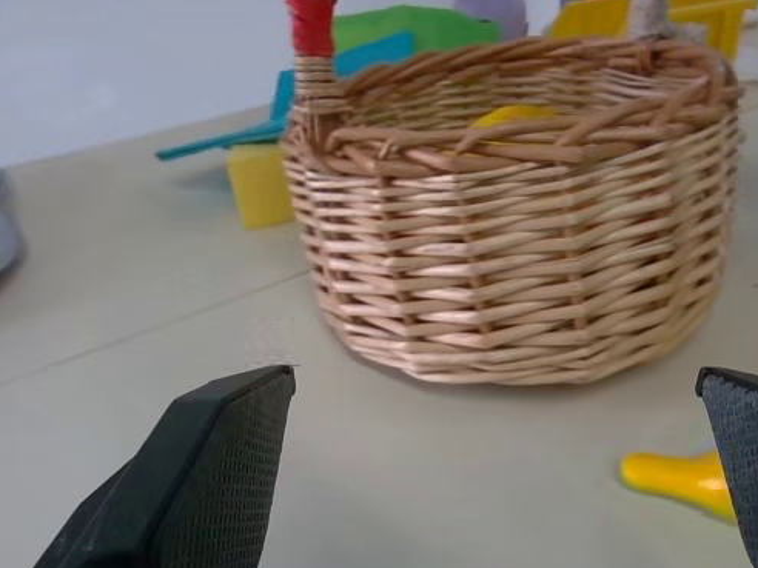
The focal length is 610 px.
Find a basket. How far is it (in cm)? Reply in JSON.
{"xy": [546, 250], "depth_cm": 21.4}
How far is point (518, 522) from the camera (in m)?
0.195
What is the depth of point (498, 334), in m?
0.234
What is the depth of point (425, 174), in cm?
20.9
